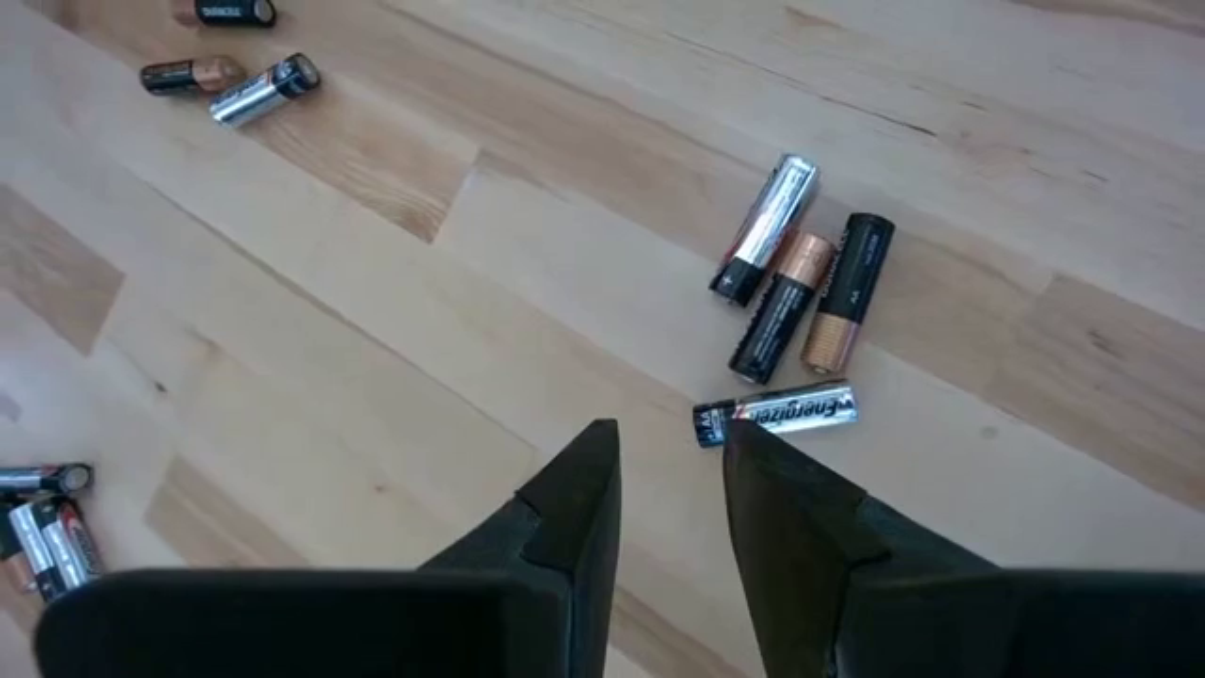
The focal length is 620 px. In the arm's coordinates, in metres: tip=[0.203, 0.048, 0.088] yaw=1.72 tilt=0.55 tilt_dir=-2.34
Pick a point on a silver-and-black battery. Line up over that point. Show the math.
Silver-and-black battery: pixel (776, 413)
Going straight down, the gripper lands at: (746, 422)
Error right in the image: about 0.011 m
Error up in the image: about 0.003 m
Image right, in the arm's axes = (cos(yaw), sin(yaw)) = (cos(1.72), sin(1.72)) = (-0.149, 0.989)
Image up, in the arm's axes = (-sin(yaw), cos(yaw)) = (-0.989, -0.149)
Move = error right * image right + error up * image up = 0.011 * (-0.149, 0.989) + 0.003 * (-0.989, -0.149) = (-0.005, 0.010) m
Goal = tip + move = (0.203, 0.048) + (-0.005, 0.010) = (0.198, 0.058) m
Length of the move = sqrt((-0.005)^2 + 0.010^2) = 0.011 m
Lined up before moving (within 0.02 m)? 0.011 < 0.02, so yes
